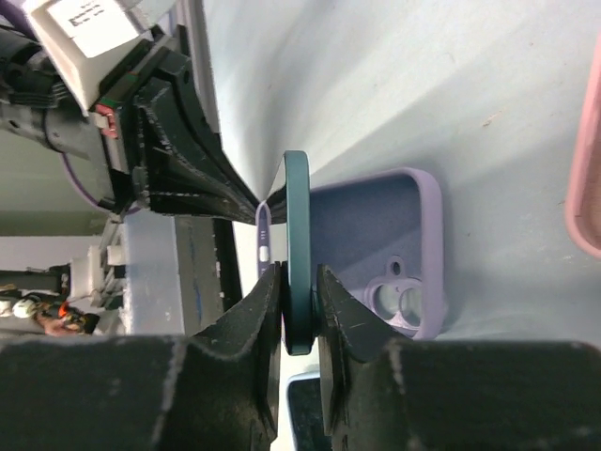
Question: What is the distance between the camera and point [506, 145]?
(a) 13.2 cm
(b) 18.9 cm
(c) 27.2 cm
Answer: a

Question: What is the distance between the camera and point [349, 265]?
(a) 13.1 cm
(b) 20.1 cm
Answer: b

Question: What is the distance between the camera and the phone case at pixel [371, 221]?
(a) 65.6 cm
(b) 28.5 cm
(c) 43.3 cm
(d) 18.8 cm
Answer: d

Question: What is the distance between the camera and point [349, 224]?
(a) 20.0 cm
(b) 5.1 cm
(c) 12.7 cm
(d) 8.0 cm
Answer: a

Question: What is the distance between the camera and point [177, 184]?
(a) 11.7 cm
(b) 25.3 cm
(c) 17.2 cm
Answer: b

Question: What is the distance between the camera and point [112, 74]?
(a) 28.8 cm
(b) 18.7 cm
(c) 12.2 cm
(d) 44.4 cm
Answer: b

